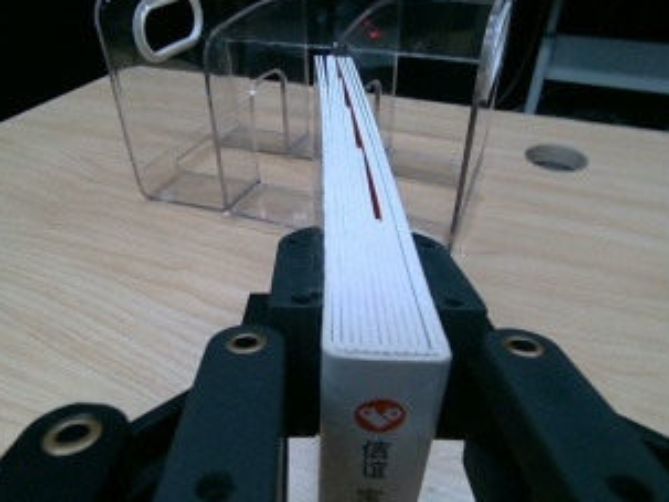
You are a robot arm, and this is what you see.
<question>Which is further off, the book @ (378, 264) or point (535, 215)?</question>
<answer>Point (535, 215).</answer>
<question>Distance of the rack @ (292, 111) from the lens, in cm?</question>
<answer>About 40.1 centimetres.</answer>
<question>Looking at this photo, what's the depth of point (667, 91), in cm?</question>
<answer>About 154.3 centimetres.</answer>
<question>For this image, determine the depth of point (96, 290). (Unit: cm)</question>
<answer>About 29.2 centimetres.</answer>
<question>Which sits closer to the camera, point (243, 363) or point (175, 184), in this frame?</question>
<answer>Point (243, 363).</answer>
